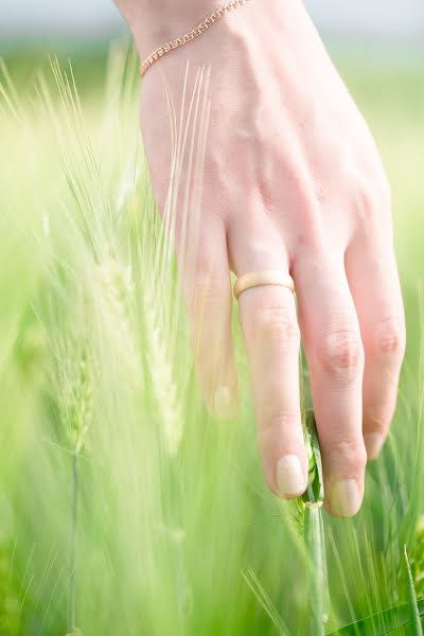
Need depth of the gold ring seen at x=263, y=280 from the camera.
A. 0.38 metres B. 0.76 metres C. 1.48 metres D. 2.91 metres

A

